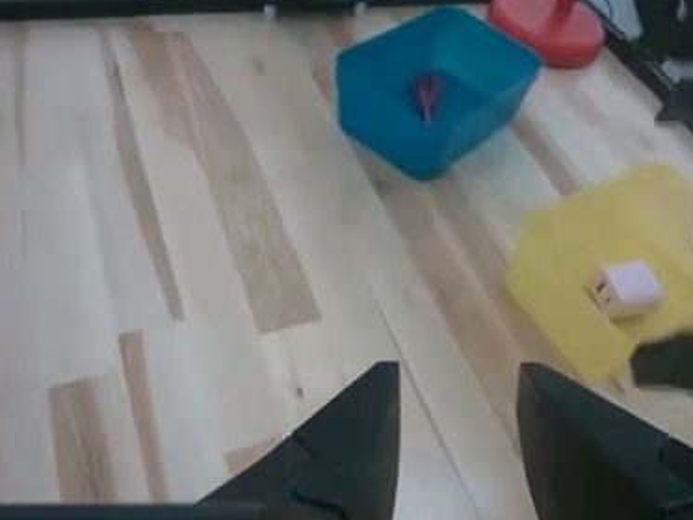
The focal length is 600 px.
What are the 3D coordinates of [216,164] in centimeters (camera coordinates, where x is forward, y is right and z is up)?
(51.8, -10.6, 7.9)

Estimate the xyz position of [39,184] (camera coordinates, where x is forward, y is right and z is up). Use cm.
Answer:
(47.7, -22.9, 5.6)

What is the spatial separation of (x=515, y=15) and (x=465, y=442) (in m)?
0.529

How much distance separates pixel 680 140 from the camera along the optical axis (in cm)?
63.9

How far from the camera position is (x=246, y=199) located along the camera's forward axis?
1.627ft

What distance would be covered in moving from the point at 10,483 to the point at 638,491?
36.2 cm

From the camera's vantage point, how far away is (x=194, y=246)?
1.508 feet

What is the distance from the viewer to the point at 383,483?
0.080 metres

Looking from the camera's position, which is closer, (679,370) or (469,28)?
(679,370)

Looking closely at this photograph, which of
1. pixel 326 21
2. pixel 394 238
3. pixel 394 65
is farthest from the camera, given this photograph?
pixel 326 21

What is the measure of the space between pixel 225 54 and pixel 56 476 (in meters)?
0.425

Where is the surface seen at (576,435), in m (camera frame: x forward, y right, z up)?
(0.075, 0.030, -0.023)

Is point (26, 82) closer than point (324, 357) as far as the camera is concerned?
No

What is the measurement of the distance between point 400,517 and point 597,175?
1.292ft

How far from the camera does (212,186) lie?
19.69 inches

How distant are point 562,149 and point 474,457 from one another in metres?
0.354

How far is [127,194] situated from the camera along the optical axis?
19.03 inches

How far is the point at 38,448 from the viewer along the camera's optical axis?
352 mm

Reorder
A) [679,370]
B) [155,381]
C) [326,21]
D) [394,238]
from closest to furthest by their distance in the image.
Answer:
[679,370] → [155,381] → [394,238] → [326,21]

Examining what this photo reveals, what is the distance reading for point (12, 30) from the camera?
59.2cm

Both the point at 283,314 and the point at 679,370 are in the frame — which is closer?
the point at 679,370

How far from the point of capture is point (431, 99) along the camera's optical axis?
60.8cm

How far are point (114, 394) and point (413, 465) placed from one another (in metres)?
0.188
